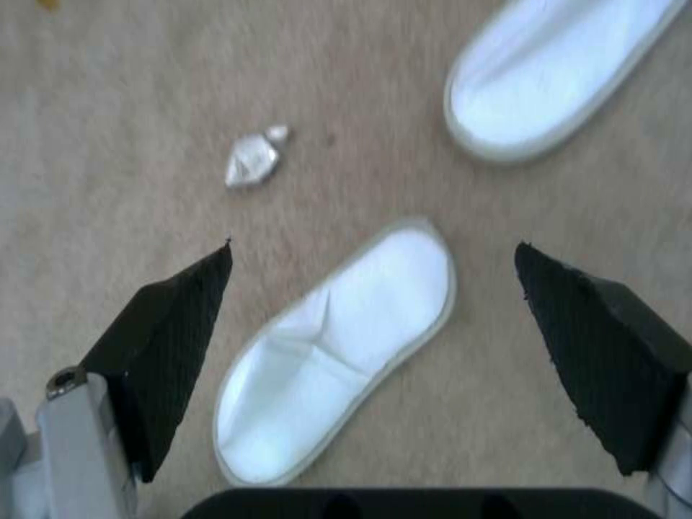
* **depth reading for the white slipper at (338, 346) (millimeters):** 305
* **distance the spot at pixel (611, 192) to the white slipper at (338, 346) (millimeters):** 237
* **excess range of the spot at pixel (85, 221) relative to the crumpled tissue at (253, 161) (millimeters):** 116
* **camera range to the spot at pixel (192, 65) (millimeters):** 461
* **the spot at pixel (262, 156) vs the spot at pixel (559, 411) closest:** spot at pixel (559, 411)
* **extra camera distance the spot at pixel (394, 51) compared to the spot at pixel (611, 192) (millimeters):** 86
